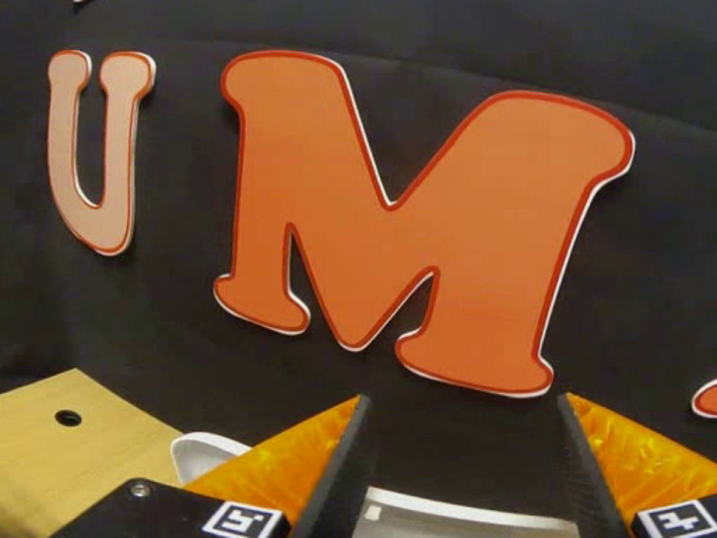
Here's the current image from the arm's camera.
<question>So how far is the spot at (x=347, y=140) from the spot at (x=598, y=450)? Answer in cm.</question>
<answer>29.3</answer>
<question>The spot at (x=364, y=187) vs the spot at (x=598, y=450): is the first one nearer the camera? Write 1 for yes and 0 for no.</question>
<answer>0</answer>
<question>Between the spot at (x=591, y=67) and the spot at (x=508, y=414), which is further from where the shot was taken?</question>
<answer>spot at (x=508, y=414)</answer>
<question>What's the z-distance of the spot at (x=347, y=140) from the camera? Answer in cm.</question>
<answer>32.9</answer>
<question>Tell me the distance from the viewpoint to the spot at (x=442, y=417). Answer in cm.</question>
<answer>39.6</answer>
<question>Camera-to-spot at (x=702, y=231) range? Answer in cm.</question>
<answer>24.9</answer>
